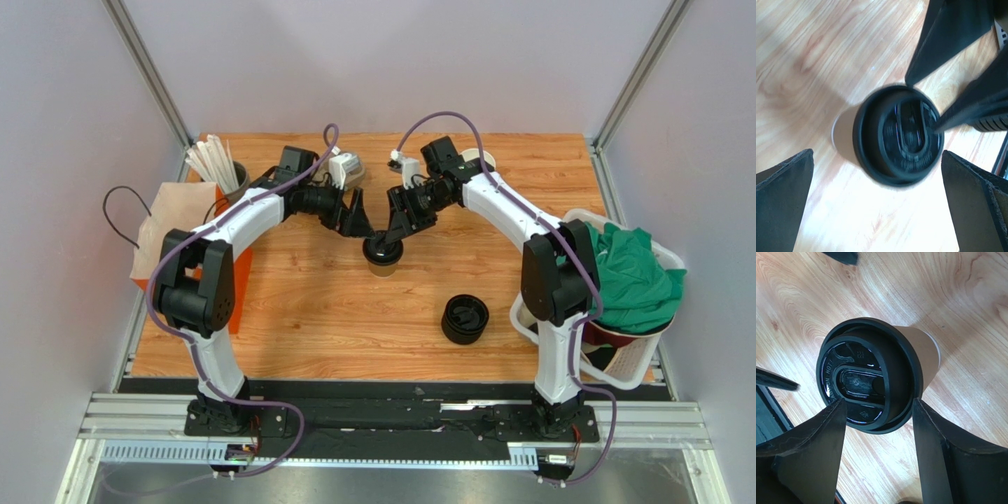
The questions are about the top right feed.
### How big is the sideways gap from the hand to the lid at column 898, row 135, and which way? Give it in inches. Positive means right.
0.6

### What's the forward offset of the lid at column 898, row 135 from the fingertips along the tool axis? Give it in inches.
1.0

